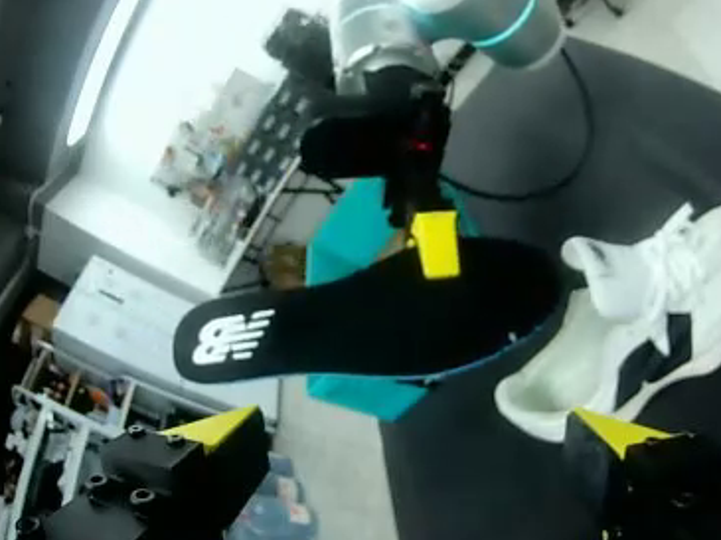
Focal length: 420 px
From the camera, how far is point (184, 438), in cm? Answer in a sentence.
From the lens, point (184, 438) is about 7.9 cm away.
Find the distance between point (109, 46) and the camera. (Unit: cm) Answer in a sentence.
The camera is separated from point (109, 46) by 234.2 cm.
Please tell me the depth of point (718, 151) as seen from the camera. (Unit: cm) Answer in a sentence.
Along the camera's viewing axis, point (718, 151) is 32.1 cm out.
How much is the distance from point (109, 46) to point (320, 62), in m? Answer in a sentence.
The segment joining point (109, 46) and point (320, 62) has a length of 1.644 m.
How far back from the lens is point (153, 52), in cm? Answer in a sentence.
The distance from the camera to point (153, 52) is 274.8 cm.
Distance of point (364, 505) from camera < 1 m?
No.
